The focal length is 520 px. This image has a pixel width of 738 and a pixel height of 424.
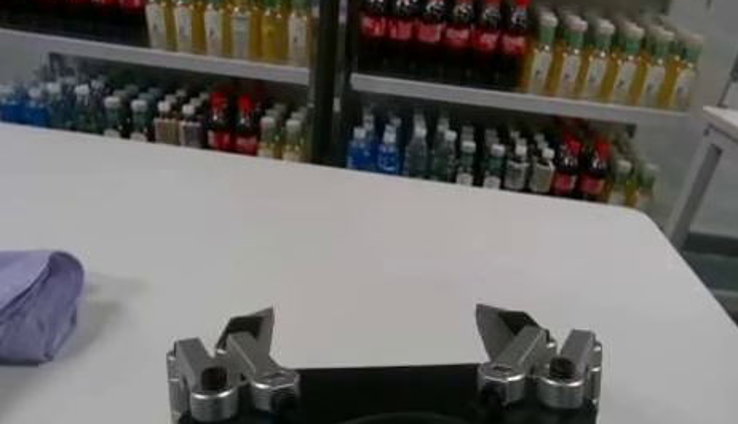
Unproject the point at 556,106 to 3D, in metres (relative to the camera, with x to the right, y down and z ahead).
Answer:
(0.487, -0.272, 1.347)

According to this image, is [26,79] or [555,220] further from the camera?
[26,79]

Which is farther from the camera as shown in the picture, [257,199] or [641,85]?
[641,85]

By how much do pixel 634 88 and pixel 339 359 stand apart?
4.219 ft

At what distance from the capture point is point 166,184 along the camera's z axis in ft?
1.842

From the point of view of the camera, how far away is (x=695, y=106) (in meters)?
1.319

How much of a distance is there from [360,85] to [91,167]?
0.883m

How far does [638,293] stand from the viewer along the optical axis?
459 millimetres

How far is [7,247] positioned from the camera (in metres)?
0.431

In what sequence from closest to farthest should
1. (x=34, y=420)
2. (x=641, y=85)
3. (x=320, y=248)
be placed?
(x=34, y=420) < (x=320, y=248) < (x=641, y=85)

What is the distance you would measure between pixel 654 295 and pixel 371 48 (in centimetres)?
107.2

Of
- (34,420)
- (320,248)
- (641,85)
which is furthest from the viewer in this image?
(641,85)

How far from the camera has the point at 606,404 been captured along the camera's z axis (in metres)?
0.339

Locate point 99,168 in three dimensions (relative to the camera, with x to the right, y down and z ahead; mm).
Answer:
(-290, -46, 577)

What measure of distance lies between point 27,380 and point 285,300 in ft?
0.561

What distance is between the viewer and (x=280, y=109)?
1.534 metres

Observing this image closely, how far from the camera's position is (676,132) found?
4.764 ft

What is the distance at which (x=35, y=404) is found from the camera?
11.88 inches

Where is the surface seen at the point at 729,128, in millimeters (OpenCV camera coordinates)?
(758, -175, 1072)

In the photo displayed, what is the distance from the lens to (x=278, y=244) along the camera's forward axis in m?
0.480

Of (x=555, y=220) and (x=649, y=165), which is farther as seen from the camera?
(x=649, y=165)

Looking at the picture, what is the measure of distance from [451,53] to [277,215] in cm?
98.4

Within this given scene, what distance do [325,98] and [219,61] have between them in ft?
0.950
